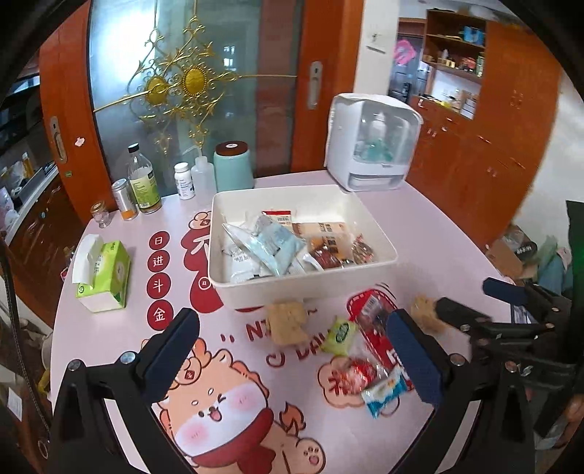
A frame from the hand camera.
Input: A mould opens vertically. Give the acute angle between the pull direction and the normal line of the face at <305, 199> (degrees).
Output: 87°
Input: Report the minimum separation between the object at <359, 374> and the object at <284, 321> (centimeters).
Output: 7 centimetres
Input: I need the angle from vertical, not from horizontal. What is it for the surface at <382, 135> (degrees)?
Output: 16°
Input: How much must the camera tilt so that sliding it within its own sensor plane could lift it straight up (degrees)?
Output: 43°
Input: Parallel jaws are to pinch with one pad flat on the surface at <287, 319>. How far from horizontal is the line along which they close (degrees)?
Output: 82°
